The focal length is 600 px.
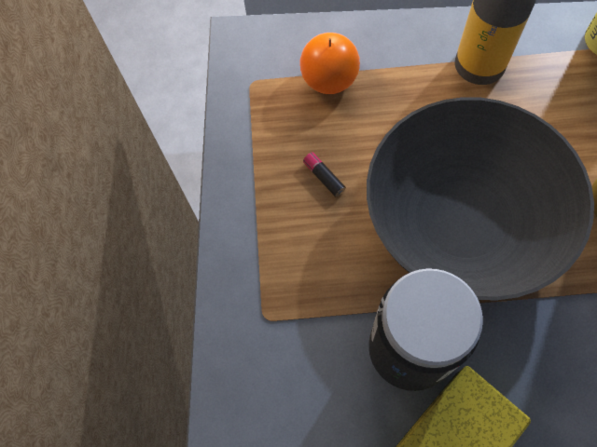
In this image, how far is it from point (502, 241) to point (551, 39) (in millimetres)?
250

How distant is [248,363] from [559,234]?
0.298 metres

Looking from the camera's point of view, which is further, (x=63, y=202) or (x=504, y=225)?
(x=63, y=202)

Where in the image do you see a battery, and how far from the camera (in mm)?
[324,174], 589 mm

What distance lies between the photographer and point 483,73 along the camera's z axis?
2.025 ft

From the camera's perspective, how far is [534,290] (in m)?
0.484

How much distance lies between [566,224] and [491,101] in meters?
0.130

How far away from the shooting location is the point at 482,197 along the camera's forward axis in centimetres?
58.3

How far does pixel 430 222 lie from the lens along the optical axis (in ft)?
1.889

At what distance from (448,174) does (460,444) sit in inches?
9.94

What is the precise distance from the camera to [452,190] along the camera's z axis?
0.587 m

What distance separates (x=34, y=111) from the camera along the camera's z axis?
557 mm

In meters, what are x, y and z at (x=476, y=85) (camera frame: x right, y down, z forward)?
(0.187, -0.146, 0.636)

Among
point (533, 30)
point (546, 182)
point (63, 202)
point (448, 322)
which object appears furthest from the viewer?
point (533, 30)

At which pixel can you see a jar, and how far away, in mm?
[424,329], 415 mm

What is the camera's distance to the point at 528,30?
662mm

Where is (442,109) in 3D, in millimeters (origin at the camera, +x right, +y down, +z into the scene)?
(134, -106, 560)

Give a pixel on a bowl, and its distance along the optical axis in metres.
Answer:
[480,196], 0.584 metres

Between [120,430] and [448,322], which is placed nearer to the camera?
[448,322]

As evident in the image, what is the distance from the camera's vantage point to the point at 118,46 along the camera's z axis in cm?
178.4
